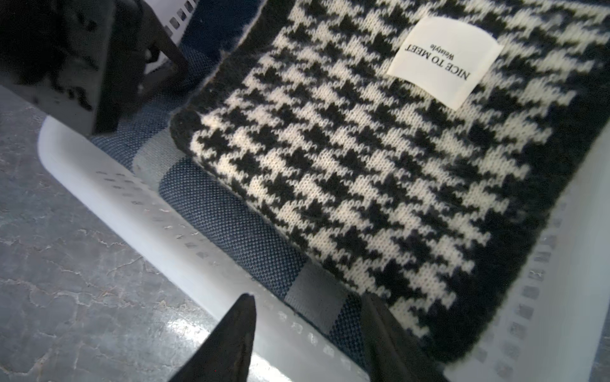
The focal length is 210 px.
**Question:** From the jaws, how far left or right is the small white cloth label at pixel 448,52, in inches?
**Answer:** right by 3.5 in

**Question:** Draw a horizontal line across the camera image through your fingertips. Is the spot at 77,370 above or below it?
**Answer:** below

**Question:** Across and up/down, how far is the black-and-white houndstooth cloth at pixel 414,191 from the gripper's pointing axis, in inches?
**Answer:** right by 2.4 in; up by 1.3 in

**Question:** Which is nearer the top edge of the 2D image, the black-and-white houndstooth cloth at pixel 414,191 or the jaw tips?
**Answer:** the black-and-white houndstooth cloth at pixel 414,191

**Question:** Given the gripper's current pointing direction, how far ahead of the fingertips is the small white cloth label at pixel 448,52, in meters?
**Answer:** 0.091 m

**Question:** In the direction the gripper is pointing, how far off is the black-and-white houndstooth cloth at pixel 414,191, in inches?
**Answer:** 1.7 in

